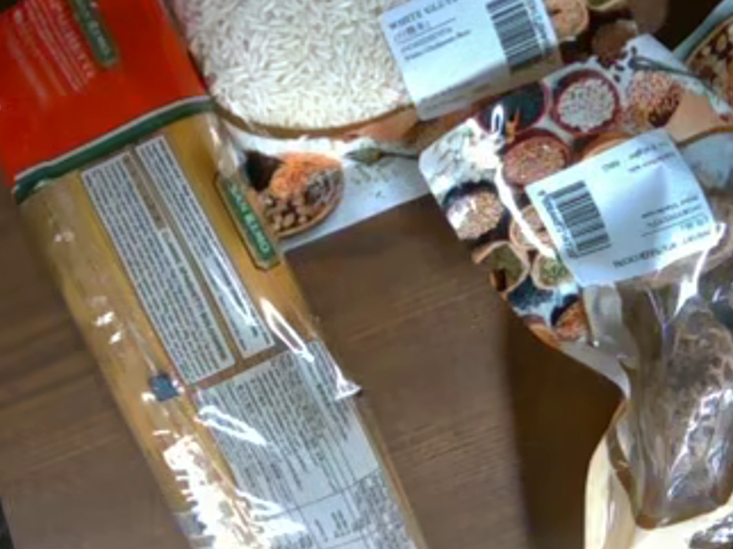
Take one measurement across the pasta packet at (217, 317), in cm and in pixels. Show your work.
Real size ≈ 7.3 cm
Endpoints: (100, 371), (297, 281)
Apparent size = √((297 - 100)² + (371 - 281)²) = 217 px
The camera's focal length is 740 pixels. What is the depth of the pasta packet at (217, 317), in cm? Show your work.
Depth = focal length · real size / apparent size = 740 · 7.3 / 217 = 24.9 cm
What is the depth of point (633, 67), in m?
0.23
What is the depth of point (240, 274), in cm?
22.9
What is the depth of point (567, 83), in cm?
22.3
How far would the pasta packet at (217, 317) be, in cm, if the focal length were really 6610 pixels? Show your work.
Depth = focal length · real size / apparent size = 6610 · 7.3 / 217 = 222.4 cm
